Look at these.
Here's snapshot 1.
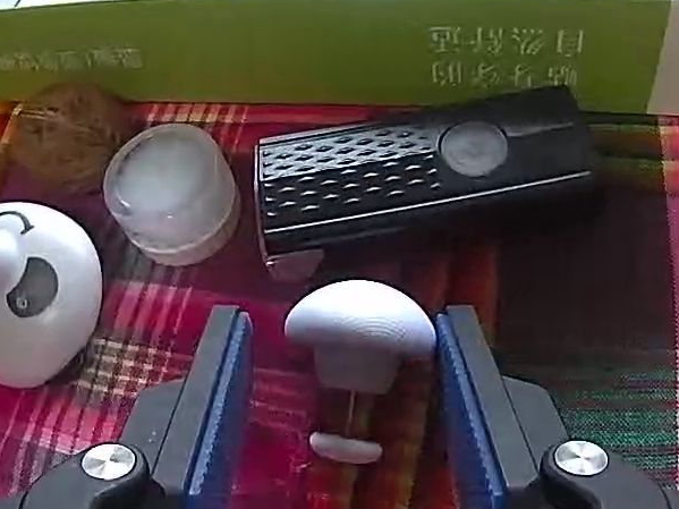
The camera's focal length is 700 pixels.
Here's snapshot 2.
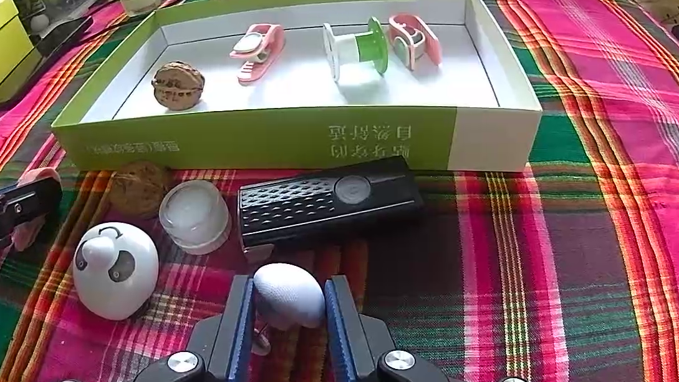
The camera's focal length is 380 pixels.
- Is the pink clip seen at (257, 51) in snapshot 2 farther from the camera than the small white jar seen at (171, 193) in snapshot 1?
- yes
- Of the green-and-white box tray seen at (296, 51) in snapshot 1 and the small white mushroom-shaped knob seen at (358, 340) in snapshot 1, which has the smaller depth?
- the small white mushroom-shaped knob
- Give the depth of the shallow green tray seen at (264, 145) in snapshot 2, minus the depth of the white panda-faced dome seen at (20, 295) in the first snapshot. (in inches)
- 1.4 in
